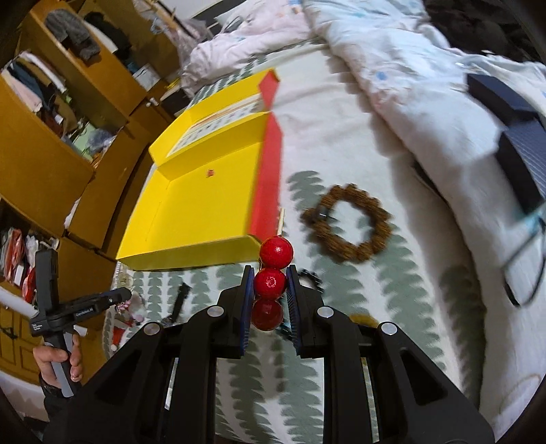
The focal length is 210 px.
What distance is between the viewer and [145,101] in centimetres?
128.9

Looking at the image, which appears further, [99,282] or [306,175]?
[99,282]

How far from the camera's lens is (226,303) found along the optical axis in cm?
8.4

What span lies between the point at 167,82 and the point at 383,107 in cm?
203.0

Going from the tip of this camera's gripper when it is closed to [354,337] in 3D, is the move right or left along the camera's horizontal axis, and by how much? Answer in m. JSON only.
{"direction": "right", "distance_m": 0.027}

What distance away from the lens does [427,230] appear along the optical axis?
19.1 cm

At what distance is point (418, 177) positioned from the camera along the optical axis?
0.737 feet

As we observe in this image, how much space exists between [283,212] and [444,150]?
8.26 inches

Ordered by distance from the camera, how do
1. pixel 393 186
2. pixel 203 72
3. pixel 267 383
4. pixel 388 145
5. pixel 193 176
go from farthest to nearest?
pixel 203 72 > pixel 193 176 > pixel 388 145 > pixel 393 186 > pixel 267 383

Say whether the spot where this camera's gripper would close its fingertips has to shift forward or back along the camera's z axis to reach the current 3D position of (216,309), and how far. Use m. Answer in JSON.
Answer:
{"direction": "back", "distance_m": 0.054}

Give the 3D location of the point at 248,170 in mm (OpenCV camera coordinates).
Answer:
(-35, -83, 354)

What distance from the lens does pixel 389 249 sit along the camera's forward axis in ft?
0.653

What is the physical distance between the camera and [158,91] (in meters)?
1.415

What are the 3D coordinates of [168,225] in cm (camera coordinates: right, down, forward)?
(-20.2, 1.1, 39.1)

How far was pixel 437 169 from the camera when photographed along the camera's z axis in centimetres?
16.9

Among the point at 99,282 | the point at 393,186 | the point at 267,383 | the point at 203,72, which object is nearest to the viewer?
the point at 267,383

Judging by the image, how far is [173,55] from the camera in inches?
48.90

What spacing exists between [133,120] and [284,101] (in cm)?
114.2

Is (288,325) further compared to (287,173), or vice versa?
(287,173)

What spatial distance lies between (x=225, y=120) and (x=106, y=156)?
0.914 meters

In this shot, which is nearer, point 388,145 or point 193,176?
point 388,145

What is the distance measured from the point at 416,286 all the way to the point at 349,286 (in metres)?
0.072

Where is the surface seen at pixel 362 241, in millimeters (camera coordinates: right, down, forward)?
(102, 24, 215)

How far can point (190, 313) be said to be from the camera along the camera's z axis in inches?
10.86

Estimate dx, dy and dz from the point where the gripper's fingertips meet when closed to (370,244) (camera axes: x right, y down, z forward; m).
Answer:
(0.102, -0.011, 0.069)

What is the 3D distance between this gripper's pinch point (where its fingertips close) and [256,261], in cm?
12.6

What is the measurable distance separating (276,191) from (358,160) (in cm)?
12.7
